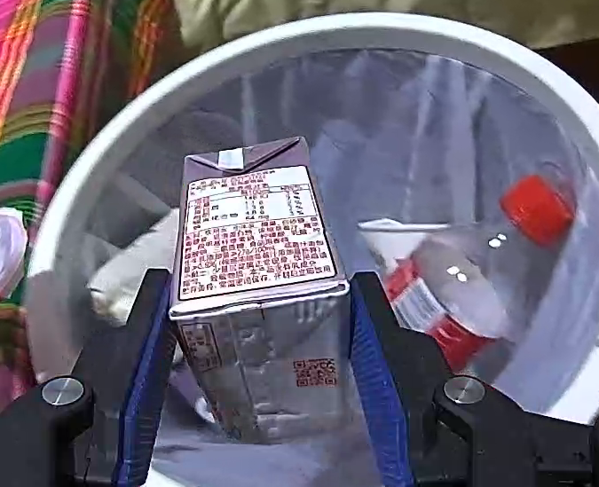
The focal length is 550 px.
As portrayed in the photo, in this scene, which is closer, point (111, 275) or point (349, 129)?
point (111, 275)

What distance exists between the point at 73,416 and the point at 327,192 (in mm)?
254

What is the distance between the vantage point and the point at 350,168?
30.9 cm

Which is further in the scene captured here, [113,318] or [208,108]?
[208,108]

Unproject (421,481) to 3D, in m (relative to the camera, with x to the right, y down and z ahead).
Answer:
(0.017, 0.034, 0.070)

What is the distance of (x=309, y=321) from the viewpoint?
11.0cm

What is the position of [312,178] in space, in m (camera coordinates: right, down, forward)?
(0.003, -0.016, 0.138)

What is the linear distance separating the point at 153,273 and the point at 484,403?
0.232 feet

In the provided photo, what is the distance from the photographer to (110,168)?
0.243m

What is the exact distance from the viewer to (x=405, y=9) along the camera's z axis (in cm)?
52.9

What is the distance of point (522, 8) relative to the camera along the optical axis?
0.543 metres

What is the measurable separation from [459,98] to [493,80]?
0.024m

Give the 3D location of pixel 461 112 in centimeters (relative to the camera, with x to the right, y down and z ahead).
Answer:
(8.2, -6.3, 25.8)

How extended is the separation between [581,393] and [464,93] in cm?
16.3

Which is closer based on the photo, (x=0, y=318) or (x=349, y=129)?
(x=0, y=318)

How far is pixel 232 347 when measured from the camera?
0.112 meters

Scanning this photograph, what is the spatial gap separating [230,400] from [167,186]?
173 millimetres

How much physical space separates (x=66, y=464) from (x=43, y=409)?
0.033 ft

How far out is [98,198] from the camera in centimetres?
23.7

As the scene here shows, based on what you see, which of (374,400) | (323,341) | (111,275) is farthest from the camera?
(111,275)

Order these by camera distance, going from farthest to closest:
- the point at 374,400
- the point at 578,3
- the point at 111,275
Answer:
the point at 578,3, the point at 111,275, the point at 374,400

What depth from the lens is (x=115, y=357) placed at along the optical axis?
89 mm

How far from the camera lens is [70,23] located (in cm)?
34.3
